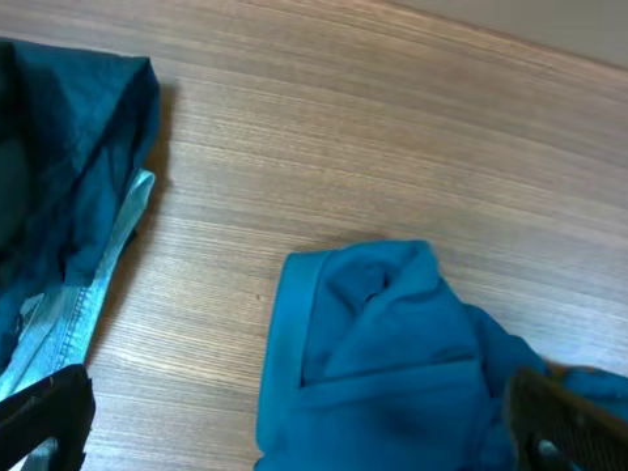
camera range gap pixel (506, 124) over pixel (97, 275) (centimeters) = 8.7
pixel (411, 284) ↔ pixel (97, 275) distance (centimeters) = 25.6
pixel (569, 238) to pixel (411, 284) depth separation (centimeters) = 5.6
